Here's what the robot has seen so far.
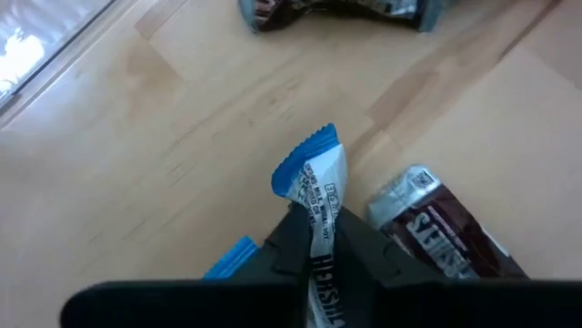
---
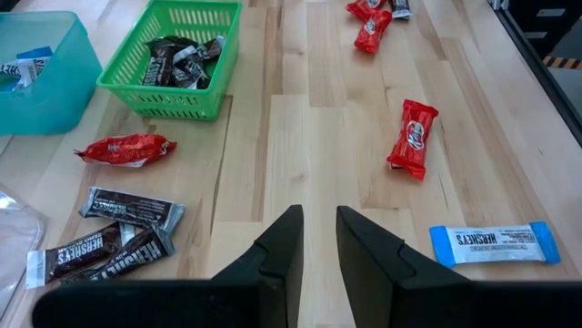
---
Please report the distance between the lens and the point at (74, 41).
31.0 cm

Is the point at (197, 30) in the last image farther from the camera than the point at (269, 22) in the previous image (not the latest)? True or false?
true

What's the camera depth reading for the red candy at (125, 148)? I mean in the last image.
28.0 cm

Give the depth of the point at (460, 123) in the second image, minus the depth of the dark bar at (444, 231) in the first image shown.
21.1 cm

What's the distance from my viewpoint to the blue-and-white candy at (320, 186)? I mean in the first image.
9.8 cm

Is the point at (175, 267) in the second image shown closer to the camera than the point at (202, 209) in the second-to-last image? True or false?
false

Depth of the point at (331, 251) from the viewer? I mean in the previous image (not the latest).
9.2 cm

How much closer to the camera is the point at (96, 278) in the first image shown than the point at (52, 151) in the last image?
17.3 cm

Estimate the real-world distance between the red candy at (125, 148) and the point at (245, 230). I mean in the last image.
14.1 cm

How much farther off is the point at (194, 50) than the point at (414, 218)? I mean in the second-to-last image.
2.7 cm

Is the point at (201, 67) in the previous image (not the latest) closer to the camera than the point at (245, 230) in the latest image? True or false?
true

